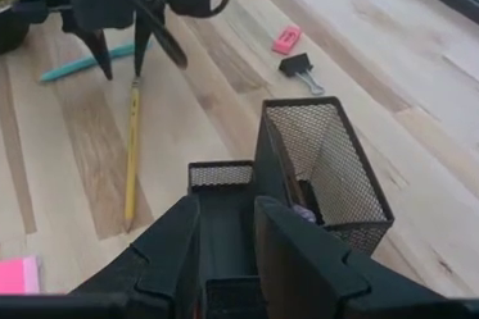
finger-to-teal pen at column 71, row 68 gap (cm) ... 39.0
lateral gap from the fingertips to the yellow pencil at column 131, row 156 (cm; count left as positive) ... +6.3
axial distance tip to the yellow pencil at column 131, row 156 (cm) ... 25.3
